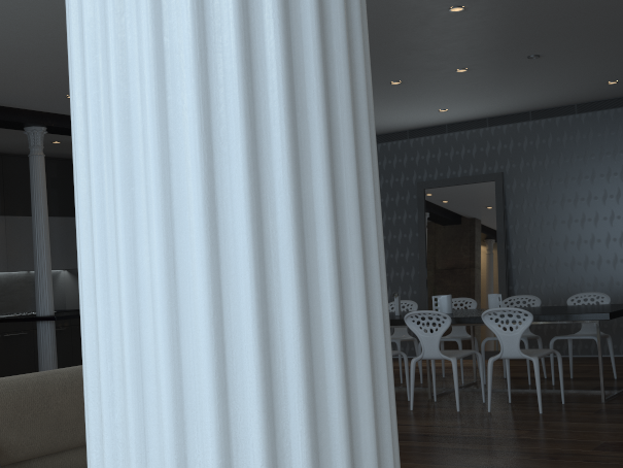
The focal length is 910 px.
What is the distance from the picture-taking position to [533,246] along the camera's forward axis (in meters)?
11.0

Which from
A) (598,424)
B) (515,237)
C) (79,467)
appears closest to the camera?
(79,467)

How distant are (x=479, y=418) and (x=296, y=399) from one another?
22.3 feet

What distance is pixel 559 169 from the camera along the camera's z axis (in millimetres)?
10814

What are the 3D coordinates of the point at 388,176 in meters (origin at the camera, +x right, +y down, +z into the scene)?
(1.03, -0.76, 12.17)

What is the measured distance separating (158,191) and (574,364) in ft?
33.1

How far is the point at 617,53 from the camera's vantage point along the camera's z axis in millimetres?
8117

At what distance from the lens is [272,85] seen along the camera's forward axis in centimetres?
46

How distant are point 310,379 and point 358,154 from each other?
0.13 m

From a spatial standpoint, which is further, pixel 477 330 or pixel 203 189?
pixel 477 330

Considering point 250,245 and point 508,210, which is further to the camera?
point 508,210

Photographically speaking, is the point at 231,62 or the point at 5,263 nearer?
the point at 231,62

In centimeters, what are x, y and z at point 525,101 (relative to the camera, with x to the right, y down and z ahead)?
(245, -152, 1036)

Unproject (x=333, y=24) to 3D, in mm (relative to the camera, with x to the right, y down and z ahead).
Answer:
(12, -110, 482)

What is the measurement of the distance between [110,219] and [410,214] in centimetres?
1160

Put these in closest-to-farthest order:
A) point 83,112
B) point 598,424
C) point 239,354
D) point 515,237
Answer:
point 239,354
point 83,112
point 598,424
point 515,237

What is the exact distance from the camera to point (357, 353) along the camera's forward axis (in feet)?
1.56

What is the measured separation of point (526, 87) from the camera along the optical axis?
9.50 meters

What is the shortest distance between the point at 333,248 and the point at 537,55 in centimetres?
797

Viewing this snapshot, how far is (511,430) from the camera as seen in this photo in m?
6.37

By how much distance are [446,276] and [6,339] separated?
548cm

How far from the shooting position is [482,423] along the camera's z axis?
6737 mm

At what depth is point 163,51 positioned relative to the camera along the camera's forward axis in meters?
0.45
